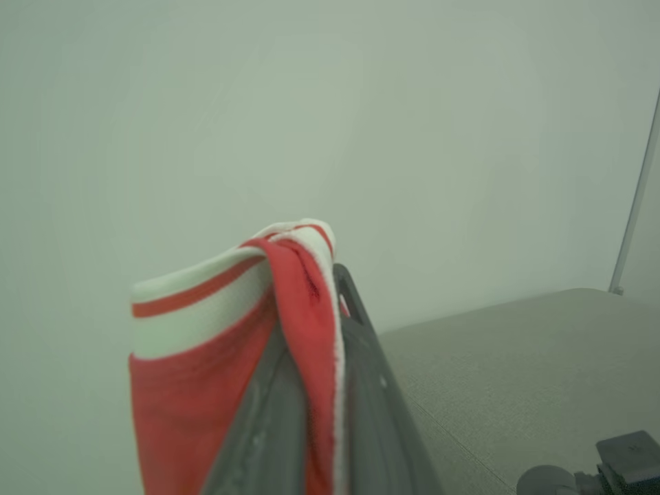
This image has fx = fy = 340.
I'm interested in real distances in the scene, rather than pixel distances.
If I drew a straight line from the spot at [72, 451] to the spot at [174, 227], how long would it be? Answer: 437 mm
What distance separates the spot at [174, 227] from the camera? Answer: 538 mm
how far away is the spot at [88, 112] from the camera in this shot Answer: 438 mm
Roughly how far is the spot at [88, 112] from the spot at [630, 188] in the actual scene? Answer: 1753 mm
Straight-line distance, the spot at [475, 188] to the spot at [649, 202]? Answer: 803 mm
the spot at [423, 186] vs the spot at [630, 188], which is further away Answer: The spot at [630, 188]
